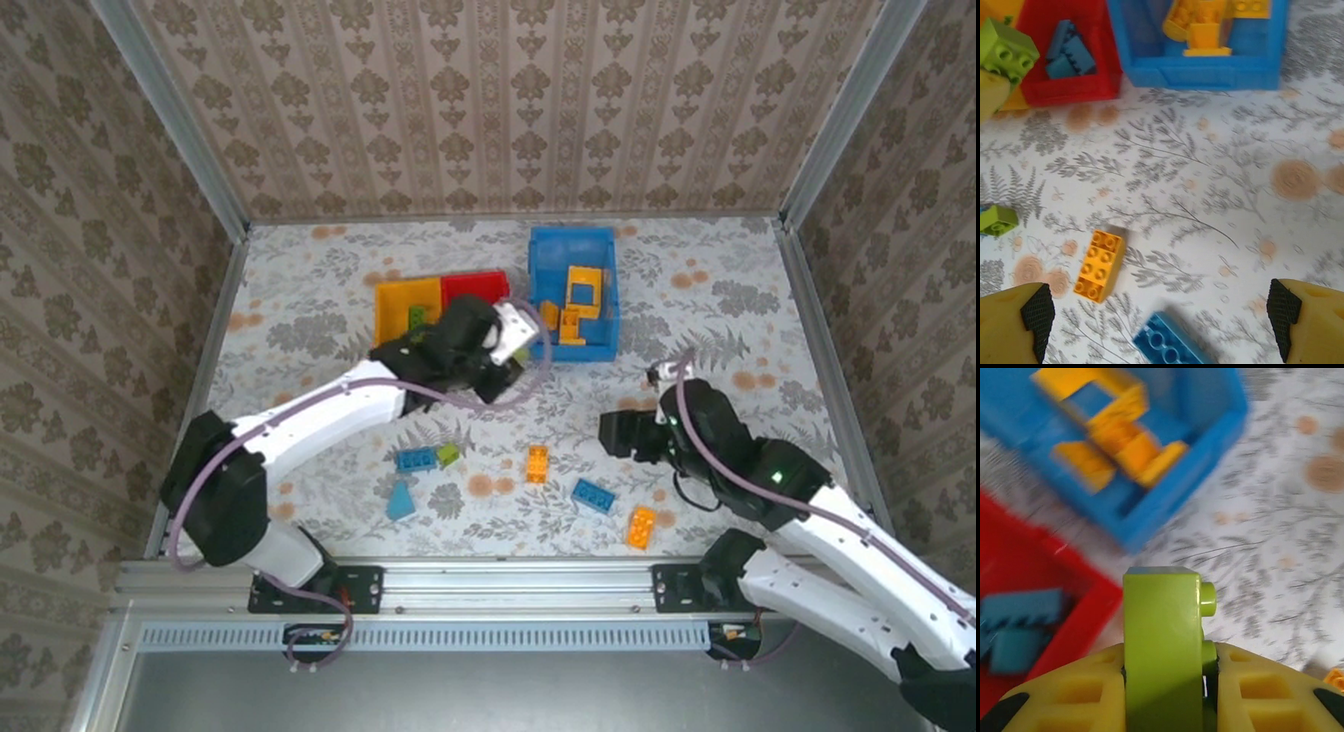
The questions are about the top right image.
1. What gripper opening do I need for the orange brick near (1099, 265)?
35 mm
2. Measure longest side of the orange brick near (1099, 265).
63 mm
